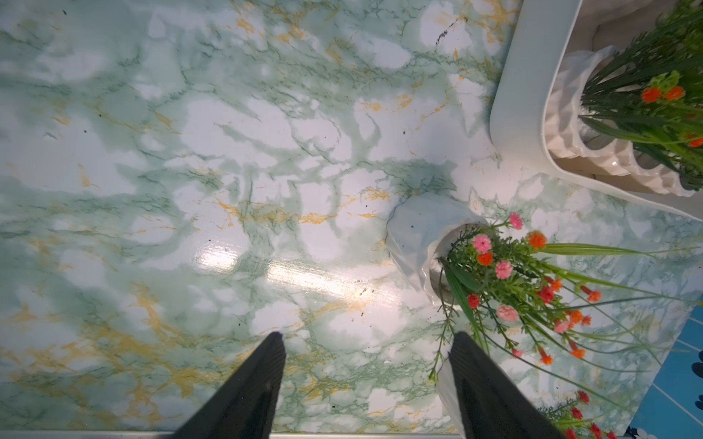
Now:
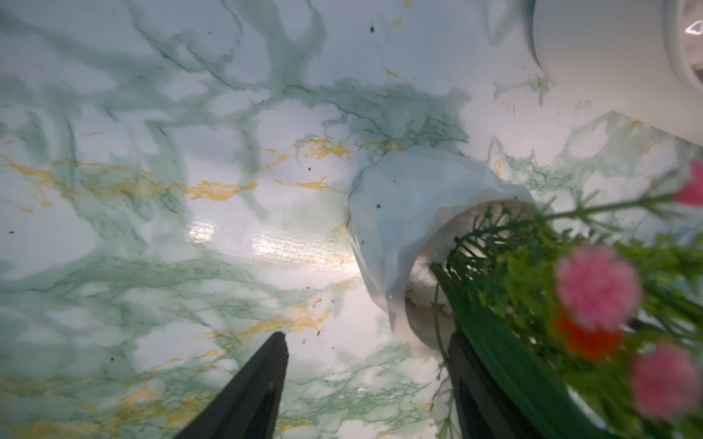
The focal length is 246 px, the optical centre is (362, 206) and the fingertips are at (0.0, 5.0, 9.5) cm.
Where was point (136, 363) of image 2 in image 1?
[251, 328]
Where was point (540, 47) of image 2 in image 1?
[494, 138]
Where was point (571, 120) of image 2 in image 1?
[518, 177]
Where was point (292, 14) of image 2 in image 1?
[365, 127]
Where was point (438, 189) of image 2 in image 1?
[442, 217]
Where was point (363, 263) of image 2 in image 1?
[401, 259]
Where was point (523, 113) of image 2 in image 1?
[488, 173]
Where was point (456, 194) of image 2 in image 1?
[453, 220]
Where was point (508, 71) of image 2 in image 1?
[478, 151]
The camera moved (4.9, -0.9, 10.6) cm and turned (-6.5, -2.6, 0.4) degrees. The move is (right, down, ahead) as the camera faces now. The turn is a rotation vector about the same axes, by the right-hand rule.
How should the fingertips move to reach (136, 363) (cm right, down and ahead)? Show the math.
Same point in image 1: (251, 328)
Lens distortion: small
Without the rotation = (251, 328) rotated by (6.5, 2.6, -0.4) degrees = (270, 294)
Shift in x = 270 - 136 = 134 px
Pixels from centre = 270 - 362 = -92 px
Depth = (focal length * move right - pixels from centre * move ahead) / shift = (246 * 4.9 - (-92) * 10.6) / 134 = (1205.4 - (-975.2)) / 134 = 2180.6 / 134 = 16.3 cm
Right of the camera: about -15.1 cm
Down from the camera: about 9.8 cm
Offset = (right, down, depth) - fingertips = (-15.1, 9.8, 16.3) - (0.0, 5.0, 9.5) = (-15.1, 4.8, 6.8) cm
Between the fingers? no
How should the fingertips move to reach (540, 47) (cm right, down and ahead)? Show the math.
Same point in image 1: (494, 138)
Lens distortion: small
Without the rotation = (494, 138) rotated by (6.5, 2.6, -0.4) degrees = (514, 104)
Shift in y = 104 - 47 = 57 px
Pixels from centre = 104 - 206 = -102 px
Depth = (focal length * move down - pixels from centre * move ahead) / shift = (246 * (-0.9) - (-102) * 10.6) / 57 = (-221.4 - (-1081.2)) / 57 = 859.8 / 57 = 15.1 cm
Right of the camera: about 10.9 cm
Down from the camera: about -9.2 cm
Offset = (right, down, depth) - fingertips = (10.9, -9.2, 15.1) - (0.0, 5.0, 9.5) = (10.9, -14.2, 5.6) cm
Between the fingers? no
